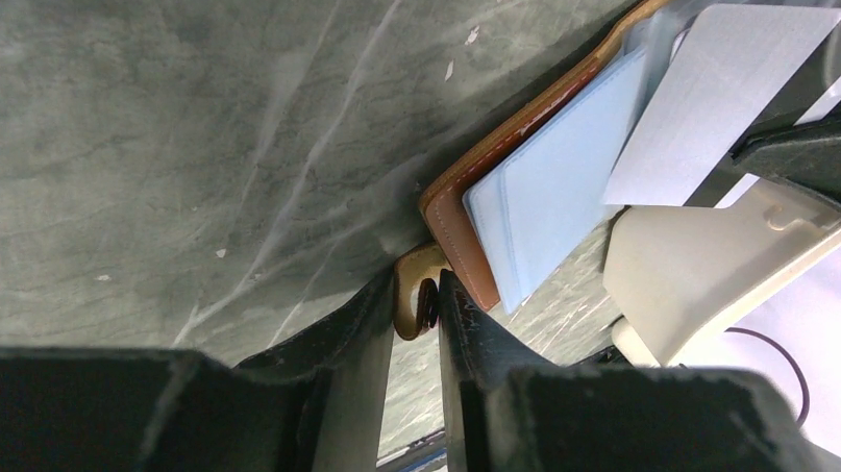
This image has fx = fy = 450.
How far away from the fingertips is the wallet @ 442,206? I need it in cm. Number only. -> 4.0
